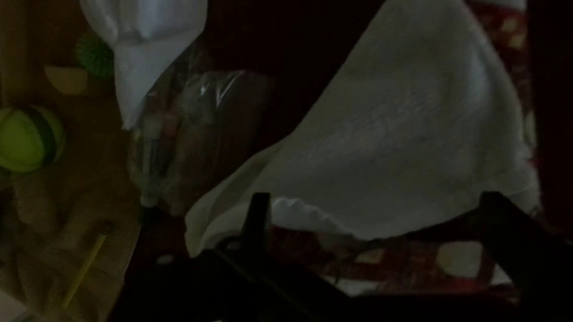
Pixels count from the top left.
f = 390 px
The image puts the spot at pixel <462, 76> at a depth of 0.24 meters.
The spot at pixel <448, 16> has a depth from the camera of 0.23 meters.
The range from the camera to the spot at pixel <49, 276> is 0.51 meters.
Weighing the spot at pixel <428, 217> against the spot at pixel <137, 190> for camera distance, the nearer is the spot at pixel <428, 217>.
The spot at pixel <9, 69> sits 0.38 meters from the camera.
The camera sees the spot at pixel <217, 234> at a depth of 0.32 meters.
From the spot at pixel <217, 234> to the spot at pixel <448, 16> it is 0.24 meters.
